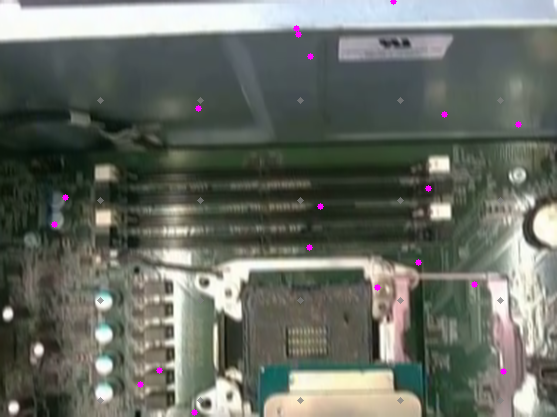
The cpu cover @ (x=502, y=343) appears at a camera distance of 9.8 in.
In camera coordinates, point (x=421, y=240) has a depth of 10.0 in.
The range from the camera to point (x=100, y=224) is 9.9 in.
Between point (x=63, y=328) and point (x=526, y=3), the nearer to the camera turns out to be point (x=526, y=3).
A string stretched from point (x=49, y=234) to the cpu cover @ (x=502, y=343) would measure 8.5 in.
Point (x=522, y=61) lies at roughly 6.4 in from the camera.
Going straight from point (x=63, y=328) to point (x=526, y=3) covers 9.3 in.
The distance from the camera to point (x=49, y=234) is 10.7 in.
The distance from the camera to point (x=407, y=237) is 10.1 in.
